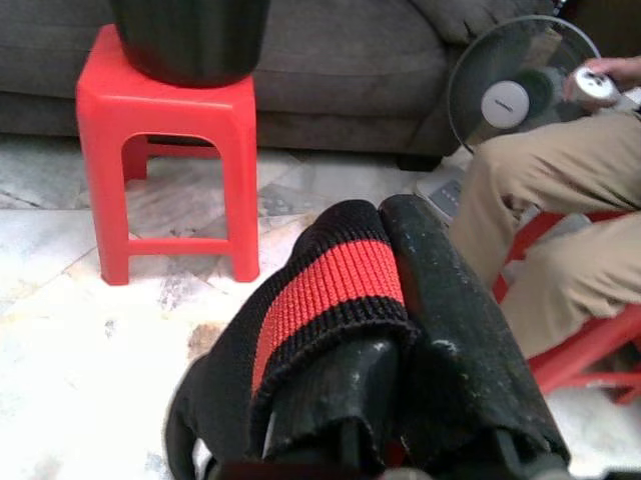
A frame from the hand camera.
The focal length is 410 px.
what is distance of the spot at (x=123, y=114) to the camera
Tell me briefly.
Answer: Along the camera's viewing axis, the spot at (x=123, y=114) is 23.4 in out.
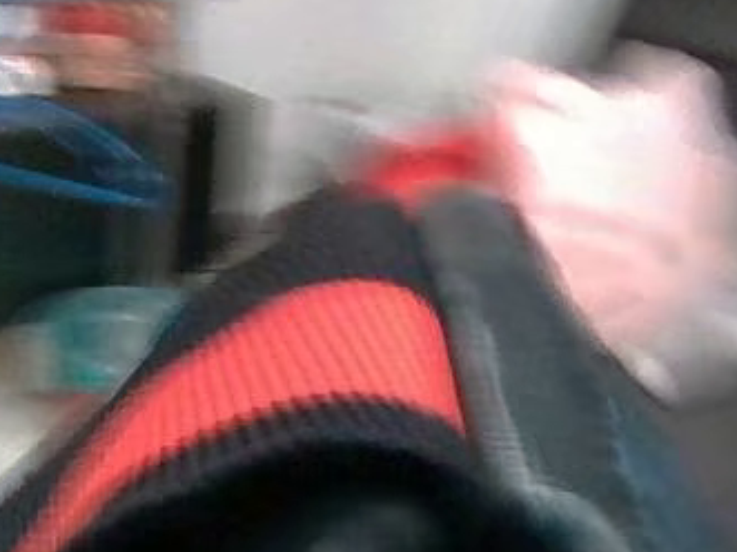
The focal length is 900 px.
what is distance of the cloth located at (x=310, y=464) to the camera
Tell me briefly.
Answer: Along the camera's viewing axis, the cloth located at (x=310, y=464) is 3.1 in out.
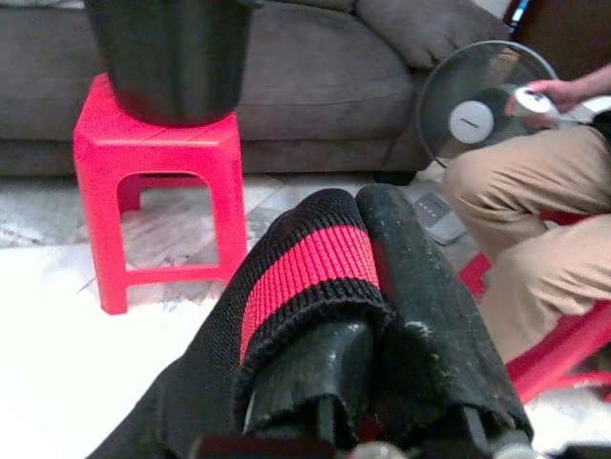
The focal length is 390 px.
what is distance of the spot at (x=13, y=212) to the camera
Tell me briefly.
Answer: Along the camera's viewing axis, the spot at (x=13, y=212) is 40.4 in out.
